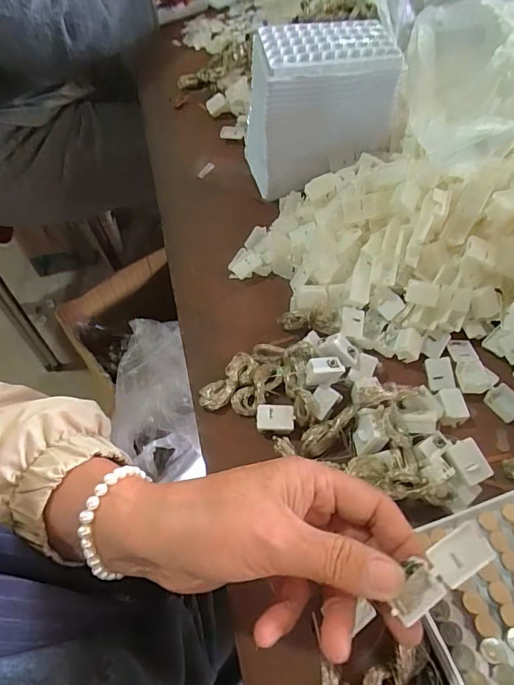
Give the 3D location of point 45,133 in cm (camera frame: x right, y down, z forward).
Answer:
(-34.4, -34.0, 72.1)

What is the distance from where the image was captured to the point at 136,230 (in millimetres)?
1376

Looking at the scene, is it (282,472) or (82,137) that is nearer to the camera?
(282,472)

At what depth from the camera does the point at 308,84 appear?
40.4 cm

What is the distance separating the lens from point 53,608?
22.5cm

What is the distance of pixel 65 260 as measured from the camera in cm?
140.2

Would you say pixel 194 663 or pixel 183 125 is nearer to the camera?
pixel 194 663

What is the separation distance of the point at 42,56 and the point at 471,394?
2.051 ft

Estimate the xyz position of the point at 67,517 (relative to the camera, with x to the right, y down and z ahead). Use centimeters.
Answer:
(-10.5, 9.7, 24.6)

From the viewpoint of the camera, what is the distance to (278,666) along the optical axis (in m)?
0.25

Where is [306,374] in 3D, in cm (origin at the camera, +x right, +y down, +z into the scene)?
(3.7, 2.4, 33.2)

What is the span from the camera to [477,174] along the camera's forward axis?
367 millimetres

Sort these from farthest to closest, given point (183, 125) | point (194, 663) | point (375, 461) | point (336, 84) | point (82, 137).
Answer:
point (82, 137) → point (183, 125) → point (336, 84) → point (194, 663) → point (375, 461)

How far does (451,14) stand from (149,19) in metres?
0.42

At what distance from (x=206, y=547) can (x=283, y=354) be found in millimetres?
174

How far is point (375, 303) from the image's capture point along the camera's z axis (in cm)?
38.6

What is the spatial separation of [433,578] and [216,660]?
28.5cm

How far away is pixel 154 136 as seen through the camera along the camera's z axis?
1.826 ft

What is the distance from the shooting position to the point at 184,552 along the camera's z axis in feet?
0.69

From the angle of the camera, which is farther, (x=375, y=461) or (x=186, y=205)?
(x=186, y=205)

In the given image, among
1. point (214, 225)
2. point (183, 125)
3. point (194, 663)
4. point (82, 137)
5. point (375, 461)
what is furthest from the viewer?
point (82, 137)

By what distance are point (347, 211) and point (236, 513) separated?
0.899ft

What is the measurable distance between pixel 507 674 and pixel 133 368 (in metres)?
0.64
